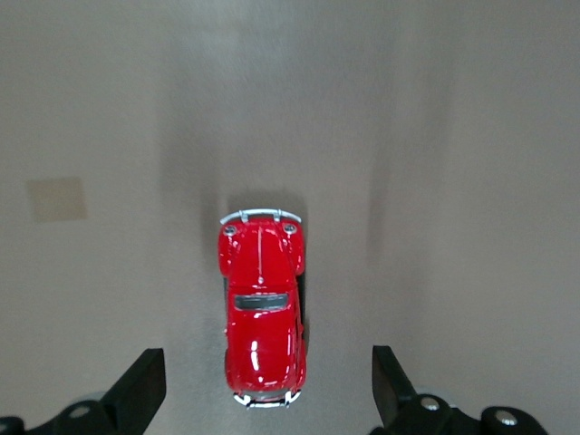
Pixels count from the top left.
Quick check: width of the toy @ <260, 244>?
roughly 3.7 cm

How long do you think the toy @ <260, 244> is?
roughly 11.2 cm

